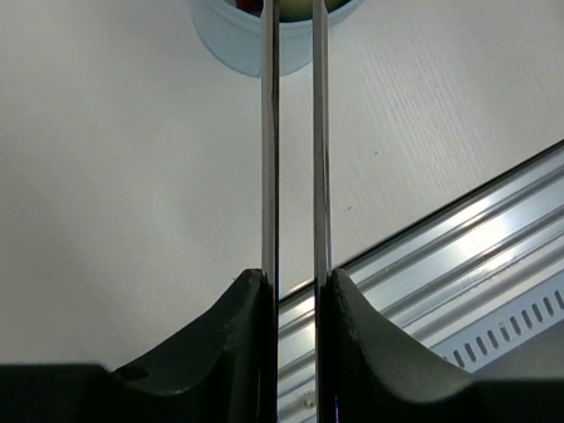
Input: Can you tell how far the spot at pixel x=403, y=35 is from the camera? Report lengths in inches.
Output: 14.5 in.
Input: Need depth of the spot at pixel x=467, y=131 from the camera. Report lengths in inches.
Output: 15.1 in.
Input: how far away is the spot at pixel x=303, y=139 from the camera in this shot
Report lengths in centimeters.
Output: 37.0 cm.
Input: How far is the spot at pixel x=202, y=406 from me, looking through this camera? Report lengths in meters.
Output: 0.061 m.
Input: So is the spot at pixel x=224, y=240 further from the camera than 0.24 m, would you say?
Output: Yes.
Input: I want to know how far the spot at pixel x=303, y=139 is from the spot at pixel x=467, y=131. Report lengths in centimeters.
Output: 13.1 cm.
